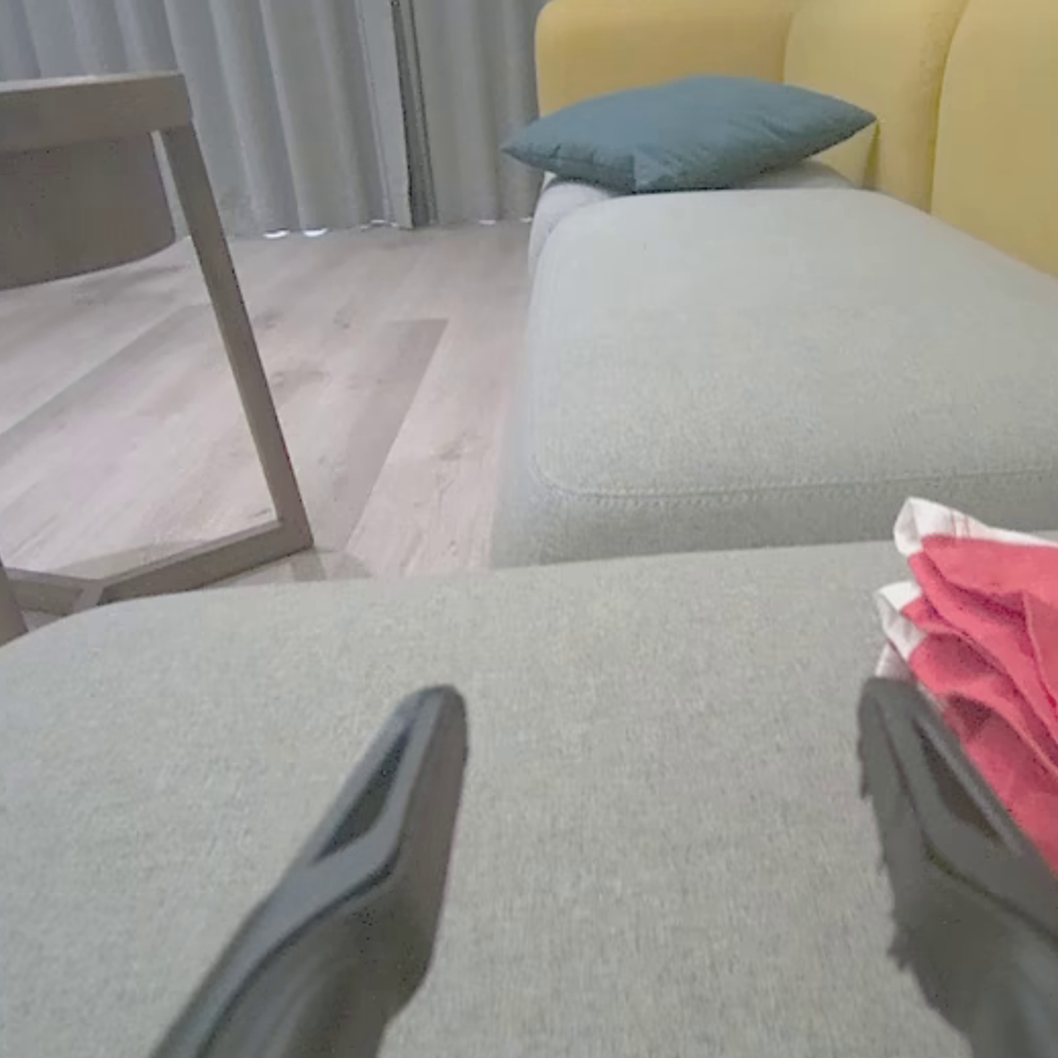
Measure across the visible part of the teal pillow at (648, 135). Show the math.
Actual size ≈ 64.6 cm
Edges: (504, 145), (870, 122)
Apparent size = sqrt((870 - 504)^2 + (145 - 122)^2) = 367 px
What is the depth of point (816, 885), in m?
0.267
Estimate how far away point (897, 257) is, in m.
1.021
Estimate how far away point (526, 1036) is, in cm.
23.6
